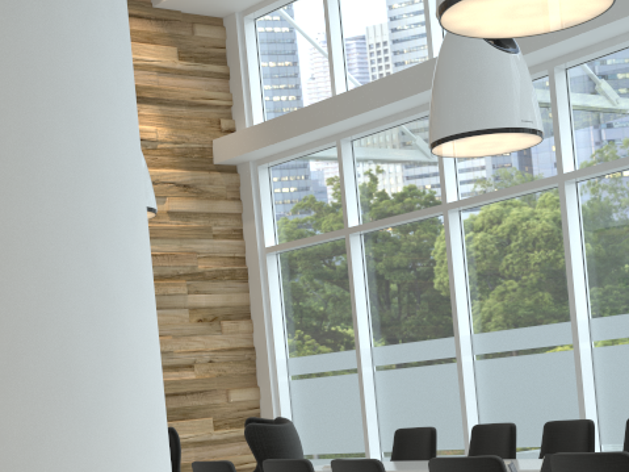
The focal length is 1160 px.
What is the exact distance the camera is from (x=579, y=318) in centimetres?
1100

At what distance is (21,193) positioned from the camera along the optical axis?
399 centimetres

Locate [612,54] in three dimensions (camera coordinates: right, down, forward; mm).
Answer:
(2764, -1670, 10948)

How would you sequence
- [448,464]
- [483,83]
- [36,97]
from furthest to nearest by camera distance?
[483,83], [448,464], [36,97]

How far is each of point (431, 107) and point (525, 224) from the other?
10.4 ft

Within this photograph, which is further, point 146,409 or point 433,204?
point 433,204

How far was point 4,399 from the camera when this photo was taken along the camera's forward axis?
3939mm

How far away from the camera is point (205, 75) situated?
15.0 meters

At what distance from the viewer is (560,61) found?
36.9 ft

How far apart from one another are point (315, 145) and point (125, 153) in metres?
9.91

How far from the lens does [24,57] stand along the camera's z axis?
159 inches

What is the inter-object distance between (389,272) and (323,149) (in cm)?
183

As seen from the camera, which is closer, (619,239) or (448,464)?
(448,464)

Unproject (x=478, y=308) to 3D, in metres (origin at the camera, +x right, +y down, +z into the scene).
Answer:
(1.73, 0.75, 12.22)

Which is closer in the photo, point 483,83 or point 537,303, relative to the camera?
point 483,83

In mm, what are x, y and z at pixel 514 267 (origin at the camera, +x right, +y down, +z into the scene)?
(2035, 315, 11845)

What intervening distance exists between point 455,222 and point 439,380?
1.73m

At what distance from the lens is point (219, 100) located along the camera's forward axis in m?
15.1

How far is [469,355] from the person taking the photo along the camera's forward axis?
1225 cm

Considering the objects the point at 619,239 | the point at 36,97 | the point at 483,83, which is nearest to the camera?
the point at 36,97

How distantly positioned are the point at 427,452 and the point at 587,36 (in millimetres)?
4066

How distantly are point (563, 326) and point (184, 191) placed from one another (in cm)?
537

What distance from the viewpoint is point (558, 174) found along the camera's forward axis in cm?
1121
